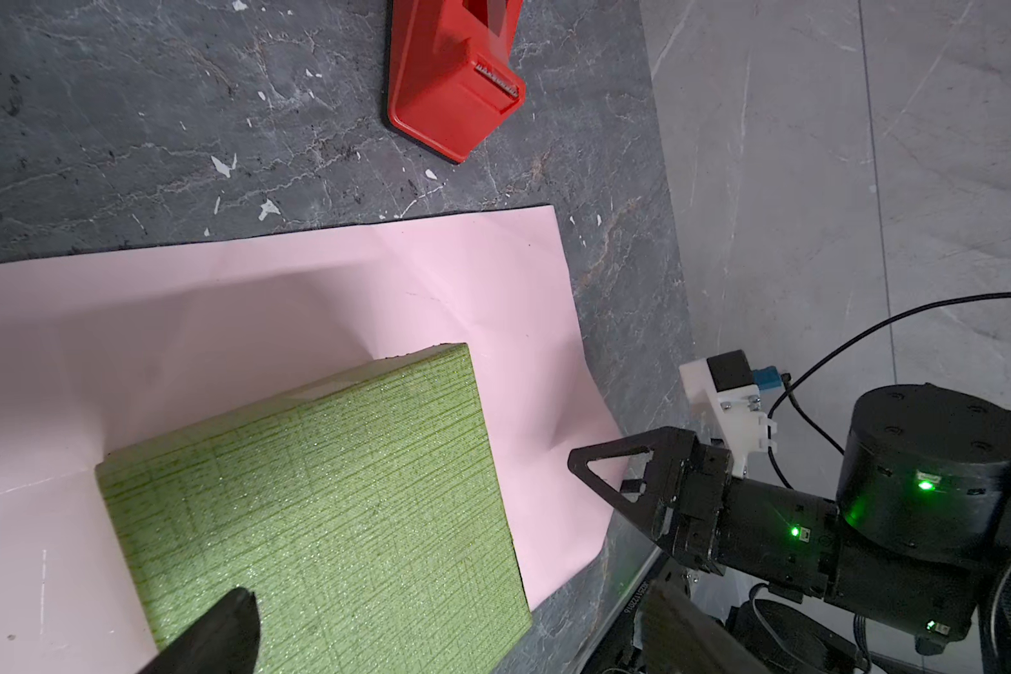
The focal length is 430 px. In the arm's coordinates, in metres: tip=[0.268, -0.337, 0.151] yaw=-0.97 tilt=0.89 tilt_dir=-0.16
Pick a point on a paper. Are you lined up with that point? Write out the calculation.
Paper: at (8, 369)
Going straight down, the gripper lands at: (322, 557)
Gap right in the picture ≈ -0.083 m
Gap up in the picture ≈ 0.058 m
Picture right, in the arm's axes = (cos(yaw), sin(yaw)) = (cos(-0.97), sin(-0.97)) = (0.565, -0.825)
Picture up, in the arm's axes = (-sin(yaw), cos(yaw)) = (0.825, 0.565)
Move = gap right × picture right + gap up × picture up = -0.083 × (0.565, -0.825) + 0.058 × (0.825, 0.565) = (0.001, 0.101) m
Target = tip + move = (0.268, -0.337) + (0.001, 0.101) = (0.269, -0.236) m
Distance to move = √(0.001² + 0.101²) = 0.101 m
Lined up (within 0.02 m)? 0.101 ≥ 0.02, so no
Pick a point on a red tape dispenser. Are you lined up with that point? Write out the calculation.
Red tape dispenser: at (455, 87)
Going straight down, the gripper lands at: (322, 557)
Gap right in the picture ≈ 0.074 m
Gap up in the picture ≈ 0.204 m
Picture right, in the arm's axes = (cos(yaw), sin(yaw)) = (cos(-0.97), sin(-0.97)) = (0.565, -0.825)
Picture up, in the arm's axes = (-sin(yaw), cos(yaw)) = (0.825, 0.565)
Move = gap right × picture right + gap up × picture up = 0.074 × (0.565, -0.825) + 0.204 × (0.825, 0.565) = (0.210, 0.054) m
Target = tip + move = (0.268, -0.337) + (0.210, 0.054) = (0.478, -0.283) m
Distance to move = √(0.210² + 0.054²) = 0.217 m
Lined up (within 0.02 m)? 0.217 ≥ 0.02, so no
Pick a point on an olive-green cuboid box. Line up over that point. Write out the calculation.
Olive-green cuboid box: at (326, 498)
Going straight down, the gripper lands at: (322, 557)
Gap right in the picture ≈ 0.000 m
Gap up in the picture ≈ 0.017 m
Picture right, in the arm's axes = (cos(yaw), sin(yaw)) = (cos(-0.97), sin(-0.97)) = (0.565, -0.825)
Picture up, in the arm's axes = (-sin(yaw), cos(yaw)) = (0.825, 0.565)
Move = gap right × picture right + gap up × picture up = 0.000 × (0.565, -0.825) + 0.017 × (0.825, 0.565) = (0.014, 0.010) m
Target = tip + move = (0.268, -0.337) + (0.014, 0.010) = (0.282, -0.327) m
Distance to move = √(0.014² + 0.010²) = 0.017 m
Lined up before moving (within 0.02 m)? 0.017 < 0.02, so yes
